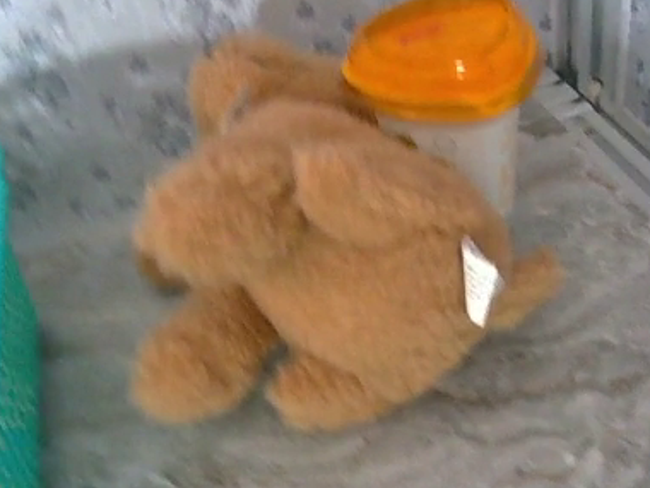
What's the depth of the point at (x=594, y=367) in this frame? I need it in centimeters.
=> 29.3 centimeters
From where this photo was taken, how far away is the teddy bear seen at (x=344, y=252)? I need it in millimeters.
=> 253 millimeters
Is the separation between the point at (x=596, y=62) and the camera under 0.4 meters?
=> nope
